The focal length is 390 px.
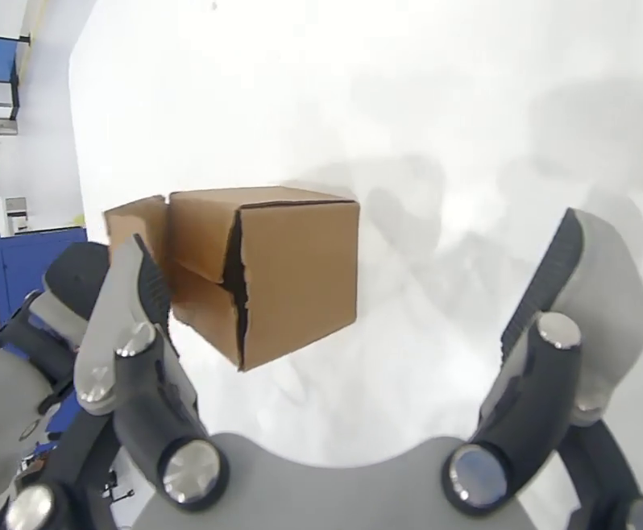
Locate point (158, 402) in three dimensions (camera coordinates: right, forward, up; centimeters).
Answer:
(-2.9, 7.5, -2.5)

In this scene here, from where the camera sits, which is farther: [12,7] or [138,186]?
[12,7]

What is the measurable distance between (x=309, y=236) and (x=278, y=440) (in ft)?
0.681

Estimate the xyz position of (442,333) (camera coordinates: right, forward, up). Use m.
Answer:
(0.064, 0.203, -0.034)

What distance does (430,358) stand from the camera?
21.1cm

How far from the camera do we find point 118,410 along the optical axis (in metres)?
0.075

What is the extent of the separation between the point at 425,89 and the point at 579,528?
0.175 meters

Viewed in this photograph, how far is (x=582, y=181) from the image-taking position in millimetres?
145

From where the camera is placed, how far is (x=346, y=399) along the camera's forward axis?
0.265 metres

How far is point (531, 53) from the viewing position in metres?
0.148

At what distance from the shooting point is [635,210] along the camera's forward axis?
13.5 centimetres

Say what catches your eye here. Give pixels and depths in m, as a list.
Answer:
- small brown cardboard carton (276,263): 0.187 m
- table (447,6): 0.168 m

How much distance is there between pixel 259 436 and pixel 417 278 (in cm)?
22.6

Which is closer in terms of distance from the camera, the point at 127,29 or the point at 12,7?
the point at 127,29

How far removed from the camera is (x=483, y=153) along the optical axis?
6.71 inches

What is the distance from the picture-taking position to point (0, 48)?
155.65 inches

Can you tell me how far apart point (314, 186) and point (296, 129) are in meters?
0.043
